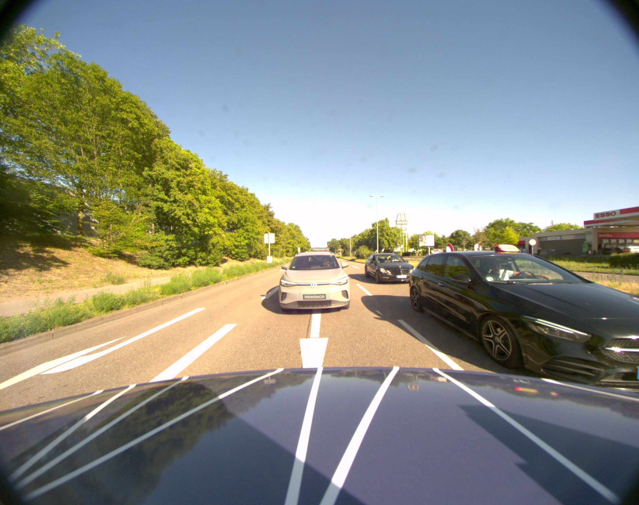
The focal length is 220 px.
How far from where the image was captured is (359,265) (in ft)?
91.0

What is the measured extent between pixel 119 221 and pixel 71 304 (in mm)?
9494

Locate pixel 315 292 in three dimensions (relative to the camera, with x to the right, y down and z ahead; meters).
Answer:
(-0.13, 0.90, 5.37)

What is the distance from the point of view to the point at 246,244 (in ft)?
101

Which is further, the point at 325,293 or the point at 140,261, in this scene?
the point at 140,261

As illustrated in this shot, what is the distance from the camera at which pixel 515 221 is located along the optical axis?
62174 mm

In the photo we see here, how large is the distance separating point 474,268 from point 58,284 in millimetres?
14338

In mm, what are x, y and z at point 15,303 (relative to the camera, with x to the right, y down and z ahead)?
(-9696, 1547, 7136)

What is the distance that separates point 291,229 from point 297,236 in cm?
337

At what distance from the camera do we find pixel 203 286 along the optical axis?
10342mm

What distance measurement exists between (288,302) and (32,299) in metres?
9.27

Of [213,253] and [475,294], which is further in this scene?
[213,253]

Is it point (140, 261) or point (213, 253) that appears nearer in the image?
point (140, 261)

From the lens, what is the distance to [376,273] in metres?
11.0

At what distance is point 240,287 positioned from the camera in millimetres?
11792

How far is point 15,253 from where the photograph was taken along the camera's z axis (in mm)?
9812

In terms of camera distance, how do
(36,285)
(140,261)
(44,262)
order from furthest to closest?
1. (140,261)
2. (44,262)
3. (36,285)

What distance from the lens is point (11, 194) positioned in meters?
9.29

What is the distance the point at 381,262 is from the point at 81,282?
14.9 metres

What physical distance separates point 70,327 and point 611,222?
54.5 metres

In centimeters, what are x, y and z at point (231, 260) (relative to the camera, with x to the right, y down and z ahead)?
(-1123, 72, 2810)

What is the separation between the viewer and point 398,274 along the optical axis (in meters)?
10.4

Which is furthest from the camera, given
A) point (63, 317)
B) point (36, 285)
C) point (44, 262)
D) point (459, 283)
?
point (44, 262)
